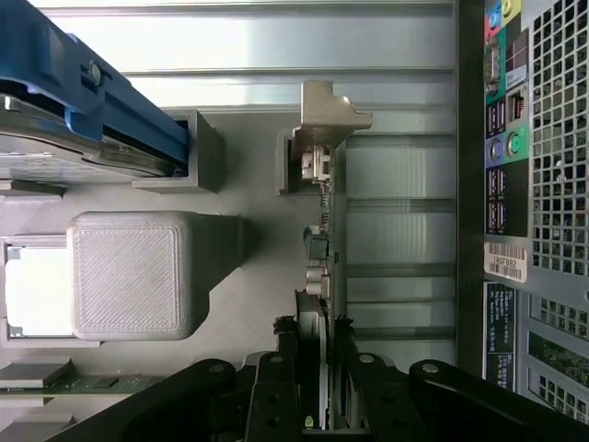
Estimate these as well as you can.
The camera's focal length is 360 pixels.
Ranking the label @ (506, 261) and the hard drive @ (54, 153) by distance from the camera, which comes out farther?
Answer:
It's the label.
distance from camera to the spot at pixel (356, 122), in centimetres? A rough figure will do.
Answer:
I'd estimate 11 centimetres.
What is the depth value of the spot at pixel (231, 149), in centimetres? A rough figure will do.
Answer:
The depth is 22 centimetres.
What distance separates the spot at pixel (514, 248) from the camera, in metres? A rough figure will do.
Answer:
0.18 metres from the camera.
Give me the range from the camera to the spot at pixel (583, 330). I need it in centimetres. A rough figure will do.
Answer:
Somewhere near 16 centimetres.
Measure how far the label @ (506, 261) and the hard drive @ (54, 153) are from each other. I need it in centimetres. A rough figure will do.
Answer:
Roughly 20 centimetres in a straight line.
